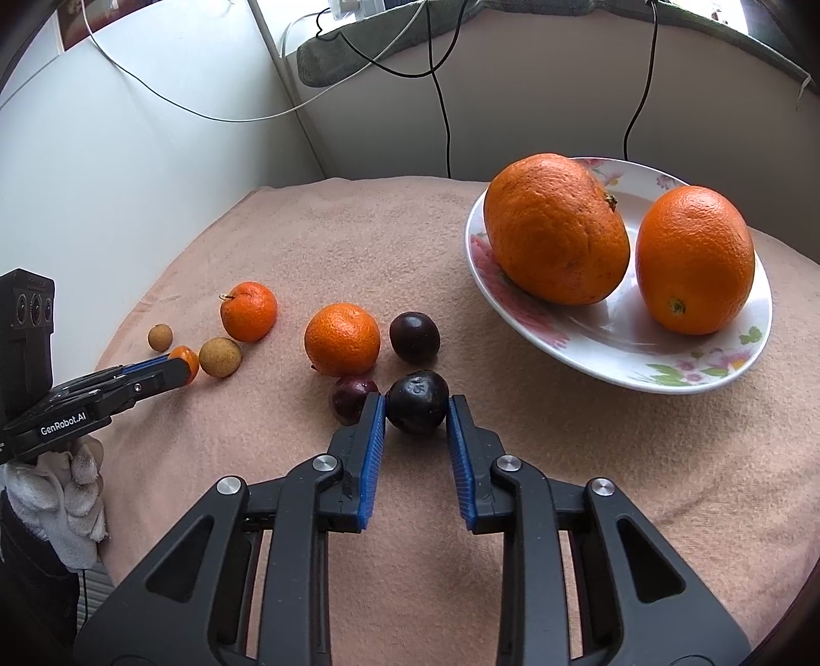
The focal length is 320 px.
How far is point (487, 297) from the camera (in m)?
0.124
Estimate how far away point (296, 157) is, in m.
0.466
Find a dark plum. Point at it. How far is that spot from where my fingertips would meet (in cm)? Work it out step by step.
Where the fingertips would meet: at (414, 410), depth ≈ 12.9 cm
Dark plum: at (416, 398), depth ≈ 11.1 cm
Ahead = object depth − fingertip depth = 11.1 − 12.9 = -1.8 cm
Right of the fingertips ≈ 0.1 cm
Down from the fingertips ≈ -1.0 cm
Total distance = √(ahead² + right² + down²) = √((-1.8)² + 0.1² + (-1.0)²) = 2.1 cm
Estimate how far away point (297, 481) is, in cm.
6.9
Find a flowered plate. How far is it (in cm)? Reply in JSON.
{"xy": [613, 340], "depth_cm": 11.7}
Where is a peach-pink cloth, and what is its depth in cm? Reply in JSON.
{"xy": [403, 577], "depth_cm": 8.8}
